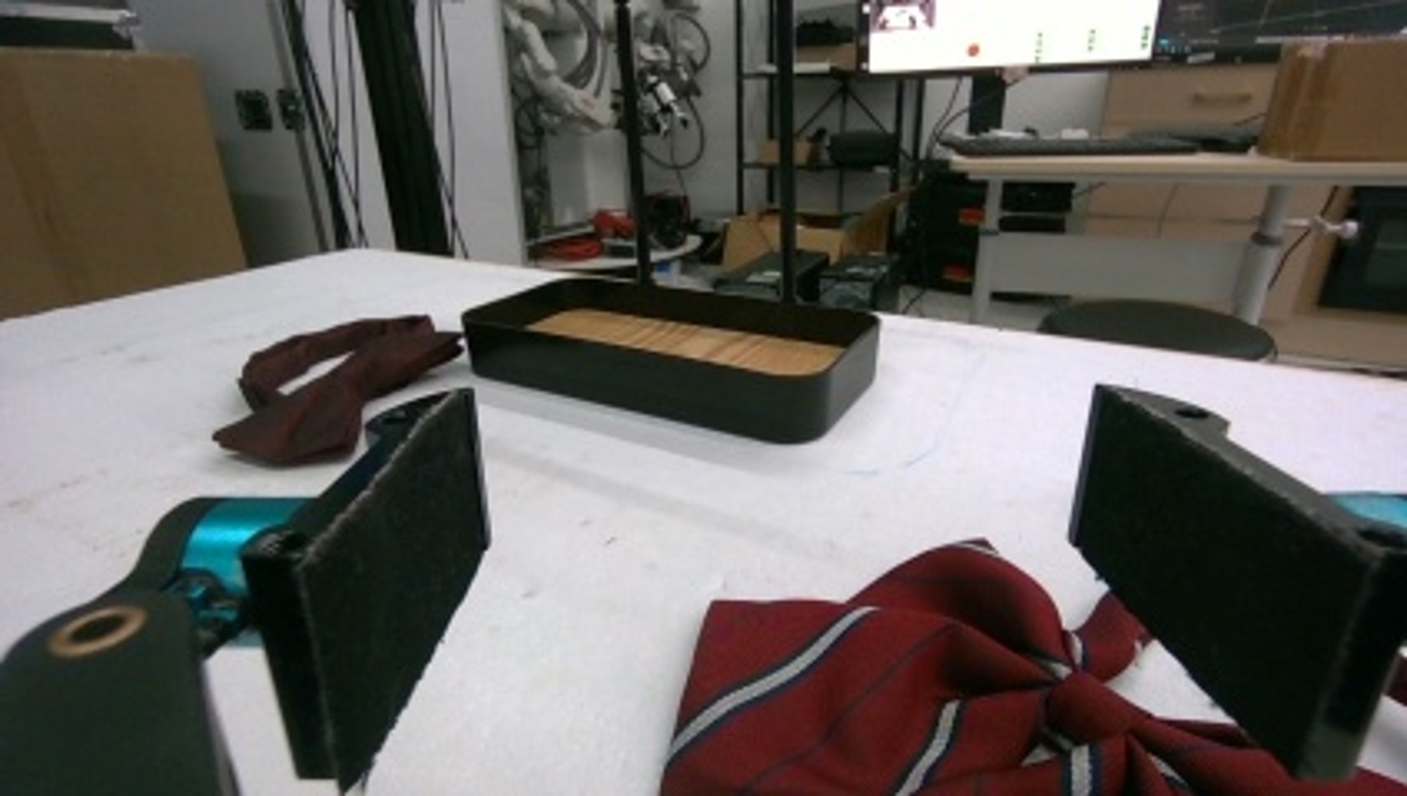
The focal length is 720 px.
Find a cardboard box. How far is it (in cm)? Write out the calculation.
Pixel: (1335, 114)
Edges: (1332, 44), (1332, 157)
Span in the image = 157 - 44 = 113 px
Physical span ≈ 16.9 cm
Depth = focal length · physical span / span in the image = 720 · 16.9 / 113 = 107.7 cm
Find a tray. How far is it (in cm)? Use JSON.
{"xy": [665, 363], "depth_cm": 30.6}
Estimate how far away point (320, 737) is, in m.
0.064
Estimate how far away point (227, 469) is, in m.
0.284
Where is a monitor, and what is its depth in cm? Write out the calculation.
Pixel: (924, 38)
Edges: (861, 38), (1153, 38)
Span in the image = 1153 - 861 = 292 px
Physical span ≈ 58.6 cm
Depth = focal length · physical span / span in the image = 720 · 58.6 / 292 = 144.5 cm
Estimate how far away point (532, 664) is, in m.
0.184
